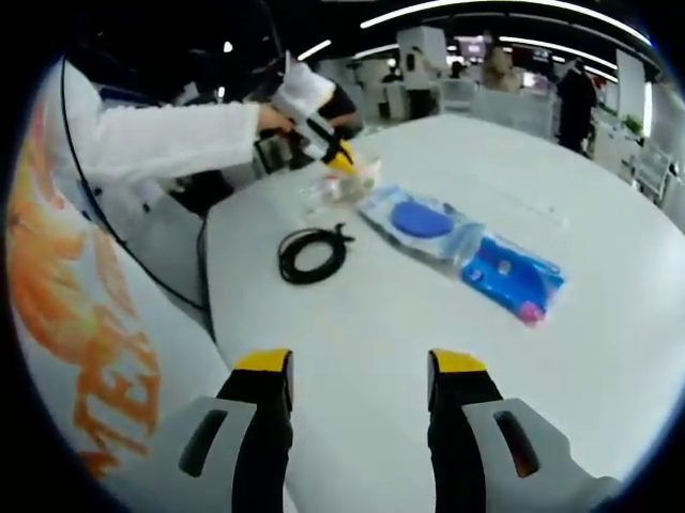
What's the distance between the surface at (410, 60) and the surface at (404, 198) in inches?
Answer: 141.6
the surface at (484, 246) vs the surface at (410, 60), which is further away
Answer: surface at (410, 60)
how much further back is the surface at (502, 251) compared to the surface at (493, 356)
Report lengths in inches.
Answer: 2.5
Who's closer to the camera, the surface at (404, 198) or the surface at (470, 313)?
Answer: surface at (470, 313)
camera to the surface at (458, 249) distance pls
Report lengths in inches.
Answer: 10.8
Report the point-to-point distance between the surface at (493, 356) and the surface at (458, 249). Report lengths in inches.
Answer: 5.7
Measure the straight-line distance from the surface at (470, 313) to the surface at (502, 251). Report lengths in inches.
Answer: 3.7
